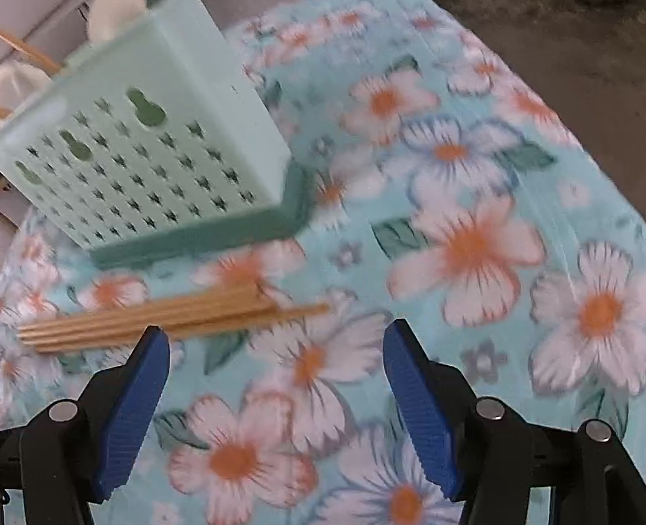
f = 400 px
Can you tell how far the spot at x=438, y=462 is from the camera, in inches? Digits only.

2.9

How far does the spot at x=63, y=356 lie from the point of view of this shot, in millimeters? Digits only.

238

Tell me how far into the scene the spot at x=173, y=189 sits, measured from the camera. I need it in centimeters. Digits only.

21.2

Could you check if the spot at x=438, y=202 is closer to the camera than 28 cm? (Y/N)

Y

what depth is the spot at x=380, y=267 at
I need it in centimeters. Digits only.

18.8

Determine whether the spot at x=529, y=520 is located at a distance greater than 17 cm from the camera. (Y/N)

N

